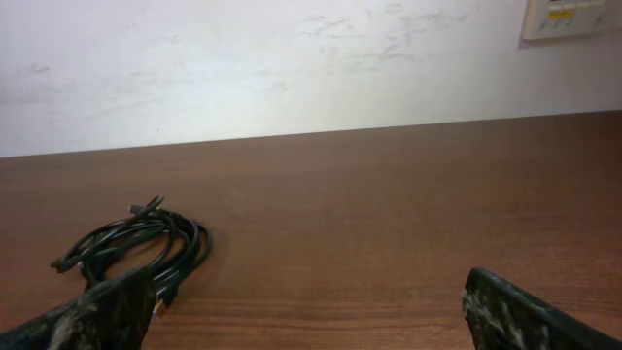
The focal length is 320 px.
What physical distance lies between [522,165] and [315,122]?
0.350 m

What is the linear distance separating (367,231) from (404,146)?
9.03 inches

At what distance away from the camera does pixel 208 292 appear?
31.2 centimetres

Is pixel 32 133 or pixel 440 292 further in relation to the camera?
pixel 32 133

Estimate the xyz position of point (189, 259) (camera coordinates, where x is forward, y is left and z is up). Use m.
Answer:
(0.329, 0.125, -0.089)

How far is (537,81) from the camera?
0.554 meters

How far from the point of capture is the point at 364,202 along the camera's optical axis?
0.413 m

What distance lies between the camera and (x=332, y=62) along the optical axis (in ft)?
1.841

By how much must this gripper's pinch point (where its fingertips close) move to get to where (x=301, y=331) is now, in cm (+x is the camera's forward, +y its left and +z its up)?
(17.2, 0.5, -9.8)

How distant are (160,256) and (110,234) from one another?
85 mm

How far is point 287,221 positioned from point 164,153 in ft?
1.172

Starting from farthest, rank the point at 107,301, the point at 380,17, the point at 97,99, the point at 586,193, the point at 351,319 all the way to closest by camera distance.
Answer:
the point at 97,99 > the point at 380,17 > the point at 586,193 > the point at 351,319 > the point at 107,301

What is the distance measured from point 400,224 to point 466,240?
0.071 m

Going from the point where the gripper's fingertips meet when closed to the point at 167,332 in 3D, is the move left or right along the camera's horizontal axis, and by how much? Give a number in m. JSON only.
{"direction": "left", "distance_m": 0.125}

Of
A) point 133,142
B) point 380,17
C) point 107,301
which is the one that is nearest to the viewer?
point 107,301

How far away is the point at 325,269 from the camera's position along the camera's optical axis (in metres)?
0.321

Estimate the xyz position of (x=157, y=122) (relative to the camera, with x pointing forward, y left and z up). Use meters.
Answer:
(0.634, 0.303, 0.104)

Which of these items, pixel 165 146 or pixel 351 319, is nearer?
pixel 351 319

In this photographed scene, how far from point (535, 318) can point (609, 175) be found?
1.587 ft

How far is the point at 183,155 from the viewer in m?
0.605

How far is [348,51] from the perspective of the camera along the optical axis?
550 millimetres

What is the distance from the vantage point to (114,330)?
0.076m

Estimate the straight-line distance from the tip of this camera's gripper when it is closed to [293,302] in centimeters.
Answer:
21.4

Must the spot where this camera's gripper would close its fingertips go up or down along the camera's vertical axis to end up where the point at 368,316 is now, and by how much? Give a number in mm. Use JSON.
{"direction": "down", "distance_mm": 88}

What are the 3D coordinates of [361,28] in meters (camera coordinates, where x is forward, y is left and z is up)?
(0.531, -0.089, 0.245)

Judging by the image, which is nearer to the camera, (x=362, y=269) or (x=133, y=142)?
(x=362, y=269)

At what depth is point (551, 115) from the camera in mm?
583
